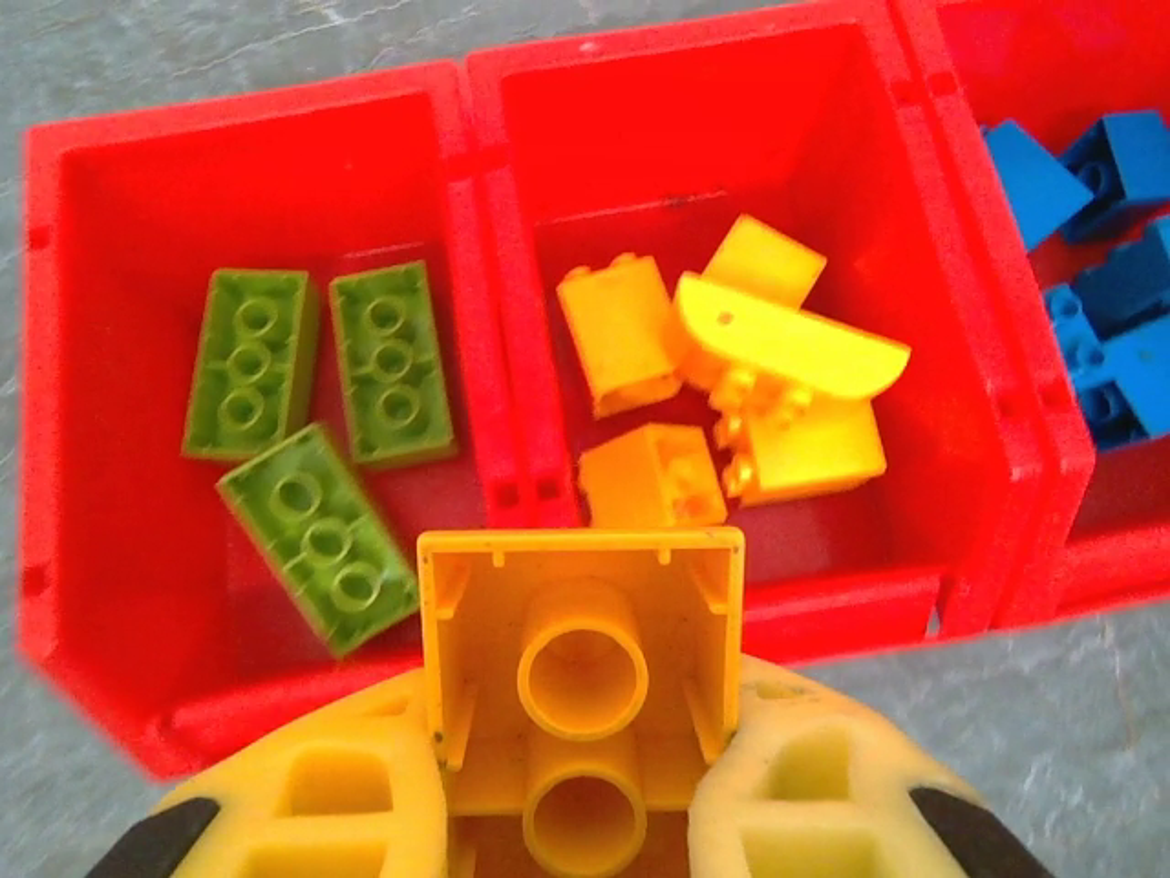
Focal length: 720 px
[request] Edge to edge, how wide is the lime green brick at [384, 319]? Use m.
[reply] Around 0.032 m, I'd say.
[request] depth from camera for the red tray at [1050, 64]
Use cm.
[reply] That's 22.7 cm.
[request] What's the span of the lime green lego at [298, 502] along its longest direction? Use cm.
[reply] About 6.3 cm, I think.
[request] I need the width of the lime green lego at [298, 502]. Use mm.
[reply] Around 34 mm across.
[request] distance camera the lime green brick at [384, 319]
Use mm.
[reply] Close to 241 mm.
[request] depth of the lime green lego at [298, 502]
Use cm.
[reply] That's 21.4 cm.
